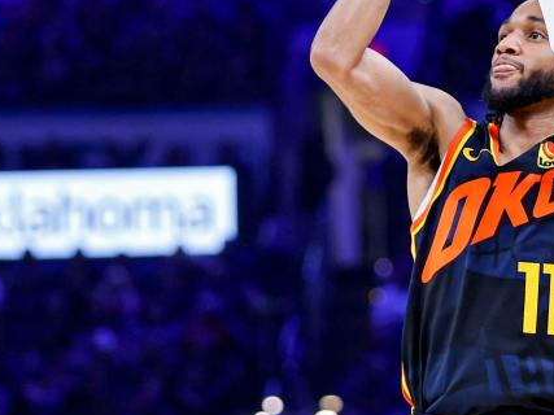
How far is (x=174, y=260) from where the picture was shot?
1728cm

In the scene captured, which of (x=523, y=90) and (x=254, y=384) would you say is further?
(x=254, y=384)

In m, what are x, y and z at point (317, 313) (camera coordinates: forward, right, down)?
(16.74, 0.35, 0.93)

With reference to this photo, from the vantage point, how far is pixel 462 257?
4332mm

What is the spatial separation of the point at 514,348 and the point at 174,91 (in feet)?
50.1

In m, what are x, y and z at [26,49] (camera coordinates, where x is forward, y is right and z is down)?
(19.42, -2.55, -1.61)

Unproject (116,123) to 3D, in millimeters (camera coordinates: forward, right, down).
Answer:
(19712, -1663, -866)

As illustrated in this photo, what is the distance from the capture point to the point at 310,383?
16184mm

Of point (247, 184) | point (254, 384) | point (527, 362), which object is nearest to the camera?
point (527, 362)

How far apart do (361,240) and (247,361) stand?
3.69 meters

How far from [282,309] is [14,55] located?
4.52 m

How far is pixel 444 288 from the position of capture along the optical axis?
434 centimetres

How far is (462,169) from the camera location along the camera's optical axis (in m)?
4.47

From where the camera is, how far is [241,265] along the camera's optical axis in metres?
17.5

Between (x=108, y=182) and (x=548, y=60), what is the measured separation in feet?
47.4

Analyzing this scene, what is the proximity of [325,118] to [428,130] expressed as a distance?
15.3 metres

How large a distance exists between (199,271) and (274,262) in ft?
2.53

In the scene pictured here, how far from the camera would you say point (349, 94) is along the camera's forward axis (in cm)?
443

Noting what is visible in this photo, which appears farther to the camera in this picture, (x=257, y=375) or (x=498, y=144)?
(x=257, y=375)

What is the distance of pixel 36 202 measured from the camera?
61.4 ft

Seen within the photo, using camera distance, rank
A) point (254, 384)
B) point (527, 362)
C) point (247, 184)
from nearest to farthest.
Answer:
point (527, 362) < point (254, 384) < point (247, 184)

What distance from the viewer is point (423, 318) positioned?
4.40 m

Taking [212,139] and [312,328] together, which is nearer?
[312,328]
